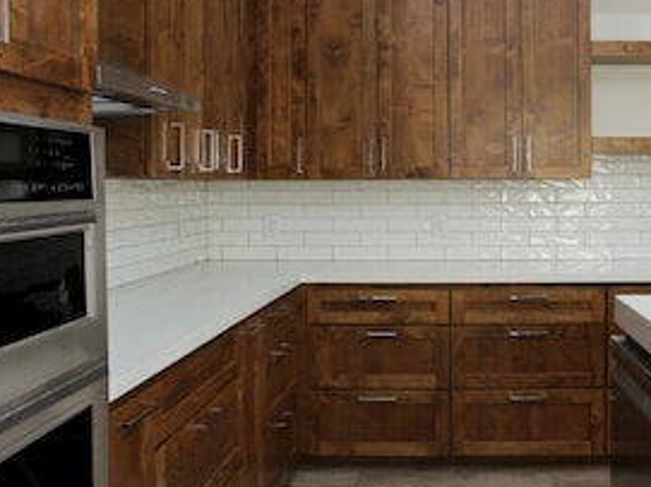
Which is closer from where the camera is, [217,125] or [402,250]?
[217,125]

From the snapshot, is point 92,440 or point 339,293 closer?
point 92,440

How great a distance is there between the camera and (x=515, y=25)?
371cm

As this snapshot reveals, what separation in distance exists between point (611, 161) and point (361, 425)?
1.86 meters

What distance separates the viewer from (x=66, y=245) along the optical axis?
143 cm

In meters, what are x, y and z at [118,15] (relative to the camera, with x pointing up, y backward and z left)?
(0.78, -2.80, 0.68)

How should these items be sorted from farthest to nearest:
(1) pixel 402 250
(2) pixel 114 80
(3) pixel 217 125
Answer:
1. (1) pixel 402 250
2. (3) pixel 217 125
3. (2) pixel 114 80

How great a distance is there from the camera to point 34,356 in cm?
134

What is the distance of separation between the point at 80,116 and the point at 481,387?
2510 mm

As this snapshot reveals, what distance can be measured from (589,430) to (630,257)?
101 cm

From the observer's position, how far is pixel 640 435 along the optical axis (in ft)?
6.36

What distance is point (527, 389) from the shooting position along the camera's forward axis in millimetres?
3578

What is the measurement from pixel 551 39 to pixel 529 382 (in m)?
1.63

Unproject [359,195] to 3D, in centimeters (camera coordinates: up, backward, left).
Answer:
(26, -426, -19)

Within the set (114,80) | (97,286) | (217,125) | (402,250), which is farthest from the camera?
(402,250)

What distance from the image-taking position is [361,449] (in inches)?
146

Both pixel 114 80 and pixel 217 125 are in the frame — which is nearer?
pixel 114 80

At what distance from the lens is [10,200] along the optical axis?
49.6 inches

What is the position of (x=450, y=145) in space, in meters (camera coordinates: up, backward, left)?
(0.48, -3.80, -0.61)

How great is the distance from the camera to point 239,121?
3.81m

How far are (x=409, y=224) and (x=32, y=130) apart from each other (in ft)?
9.97

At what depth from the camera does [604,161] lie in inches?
159

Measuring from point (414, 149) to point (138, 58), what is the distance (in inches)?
58.4
